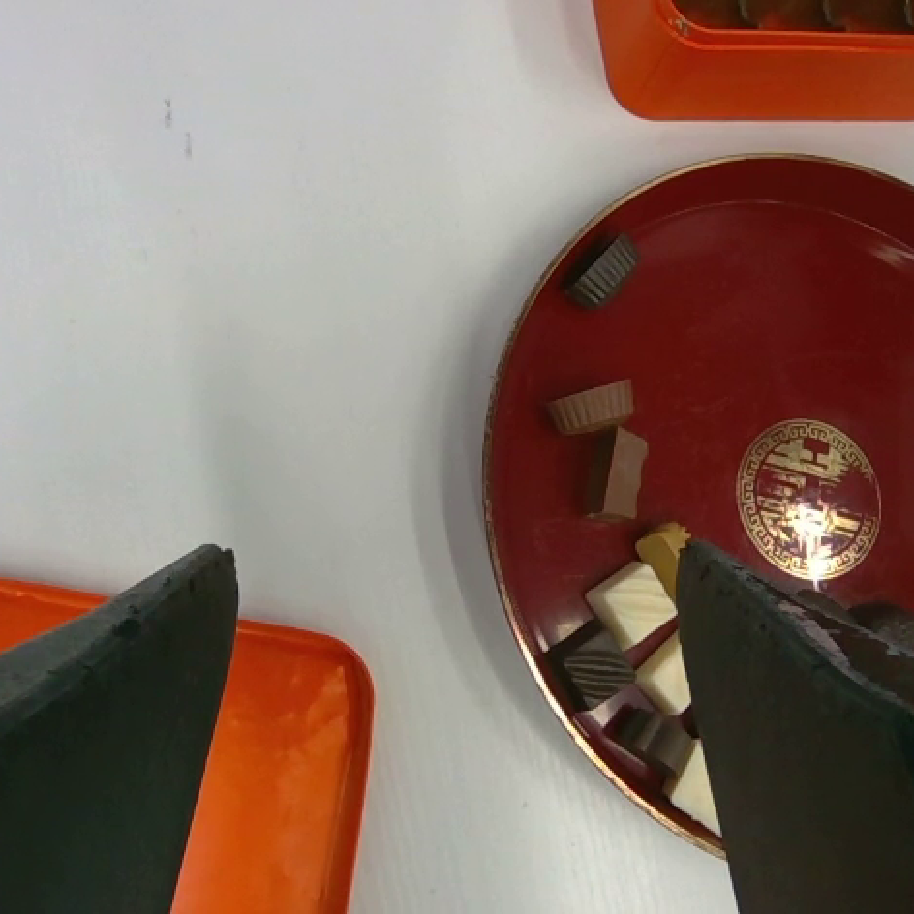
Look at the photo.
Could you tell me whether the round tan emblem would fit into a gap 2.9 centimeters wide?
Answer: nope
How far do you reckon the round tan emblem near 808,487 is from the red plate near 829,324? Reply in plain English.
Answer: ~7.9 centimeters
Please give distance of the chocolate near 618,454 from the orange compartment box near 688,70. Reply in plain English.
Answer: Just about 17.1 centimeters.
